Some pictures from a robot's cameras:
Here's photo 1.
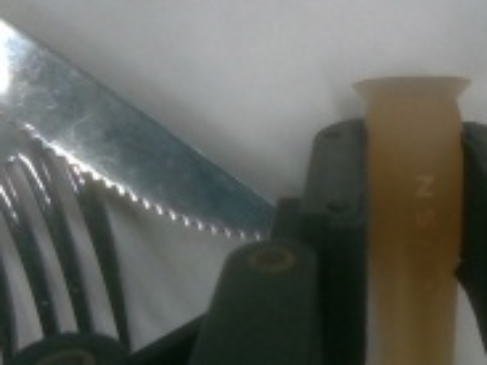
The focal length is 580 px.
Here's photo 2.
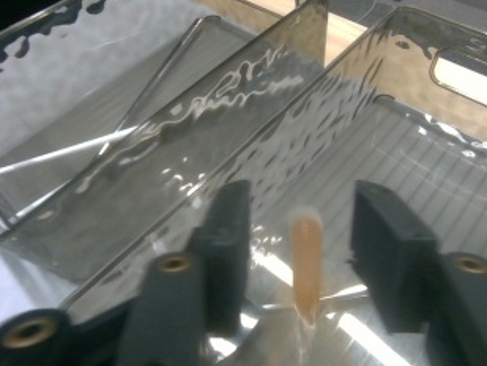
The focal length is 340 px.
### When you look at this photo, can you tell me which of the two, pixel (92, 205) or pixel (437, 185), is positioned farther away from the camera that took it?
pixel (437, 185)

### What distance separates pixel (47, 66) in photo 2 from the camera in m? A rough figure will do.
0.28

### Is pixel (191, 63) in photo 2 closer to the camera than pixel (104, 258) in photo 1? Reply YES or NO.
NO.

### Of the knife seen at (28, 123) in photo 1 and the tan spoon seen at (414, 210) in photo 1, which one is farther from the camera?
knife

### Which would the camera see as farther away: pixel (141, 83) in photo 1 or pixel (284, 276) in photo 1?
pixel (141, 83) in photo 1

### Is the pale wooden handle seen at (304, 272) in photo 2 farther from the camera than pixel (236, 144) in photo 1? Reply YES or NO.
YES.

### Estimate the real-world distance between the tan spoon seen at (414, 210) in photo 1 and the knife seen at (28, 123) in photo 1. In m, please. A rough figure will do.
0.07

